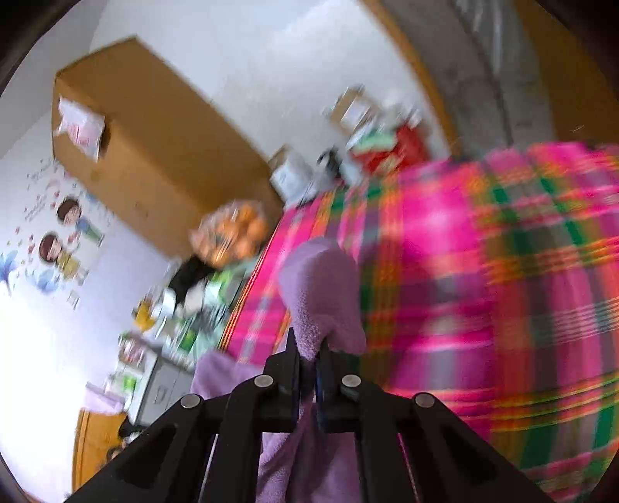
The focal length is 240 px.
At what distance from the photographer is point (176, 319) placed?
0.800m

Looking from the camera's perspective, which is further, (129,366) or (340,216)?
(129,366)

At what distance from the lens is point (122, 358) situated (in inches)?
35.44

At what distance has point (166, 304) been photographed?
0.838m

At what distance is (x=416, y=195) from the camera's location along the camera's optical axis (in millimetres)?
312

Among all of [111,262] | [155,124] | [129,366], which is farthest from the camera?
[111,262]

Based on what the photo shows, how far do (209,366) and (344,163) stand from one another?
1142mm

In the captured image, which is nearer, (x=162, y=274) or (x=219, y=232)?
(x=219, y=232)

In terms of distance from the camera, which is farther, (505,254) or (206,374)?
(206,374)

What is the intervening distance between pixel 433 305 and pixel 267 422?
0.663 feet

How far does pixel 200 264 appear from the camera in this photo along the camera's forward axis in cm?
90.6

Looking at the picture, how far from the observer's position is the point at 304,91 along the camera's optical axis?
0.903 metres

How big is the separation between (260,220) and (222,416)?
77.7 cm

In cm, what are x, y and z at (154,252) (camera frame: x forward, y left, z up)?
(147.4, 110.5, 13.7)

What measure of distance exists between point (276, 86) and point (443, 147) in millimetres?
876

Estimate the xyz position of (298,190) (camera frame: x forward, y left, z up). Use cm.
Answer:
(125.5, 4.4, 44.6)

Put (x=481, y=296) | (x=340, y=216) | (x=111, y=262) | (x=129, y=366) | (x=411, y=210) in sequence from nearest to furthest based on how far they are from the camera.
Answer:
(x=481, y=296), (x=411, y=210), (x=340, y=216), (x=129, y=366), (x=111, y=262)

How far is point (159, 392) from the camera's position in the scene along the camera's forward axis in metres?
0.930

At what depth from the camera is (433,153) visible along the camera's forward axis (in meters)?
0.955

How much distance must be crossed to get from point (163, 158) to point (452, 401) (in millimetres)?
1158

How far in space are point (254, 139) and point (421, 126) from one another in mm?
919

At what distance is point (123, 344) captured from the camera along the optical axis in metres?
1.098

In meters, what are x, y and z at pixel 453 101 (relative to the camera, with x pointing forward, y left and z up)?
(0.861, -0.809, 0.931)
